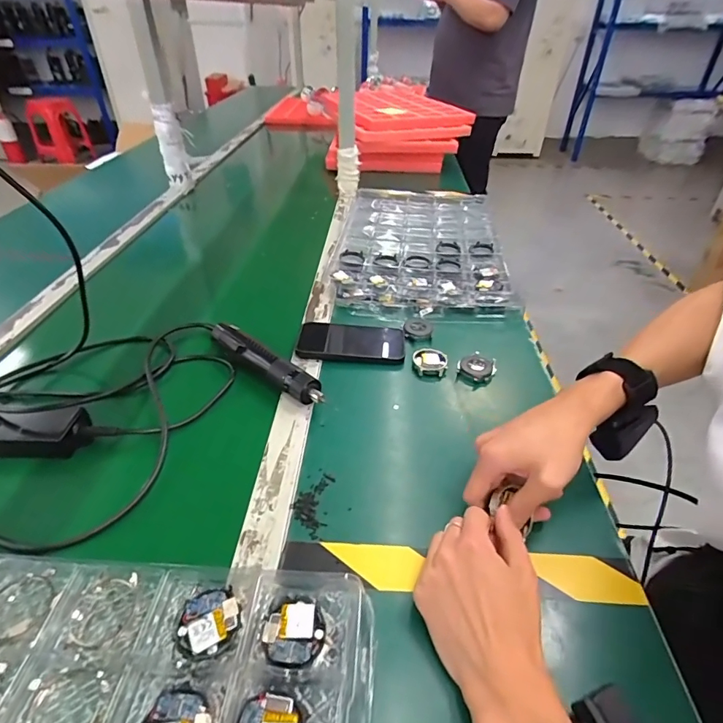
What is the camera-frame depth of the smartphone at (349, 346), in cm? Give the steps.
Edges: (298, 339), (404, 346)
Physical size across the line of sight ~ 15.0 cm
Size in the image = sqrt((404 - 298)**2 + (346 - 339)**2) = 106 px
Focal length ~ 440 px
Distance = focal length * physical size / size in the image = 440 * 15.0 / 106 = 62.3 cm
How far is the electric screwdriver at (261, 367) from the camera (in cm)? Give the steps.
Edges: (211, 329), (322, 399)
Physical size across the line of sight ~ 16.8 cm
Size in the image = sqrt((322 - 211)**2 + (399 - 329)**2) = 131 px
Distance = focal length * physical size / size in the image = 440 * 16.8 / 131 = 56.4 cm
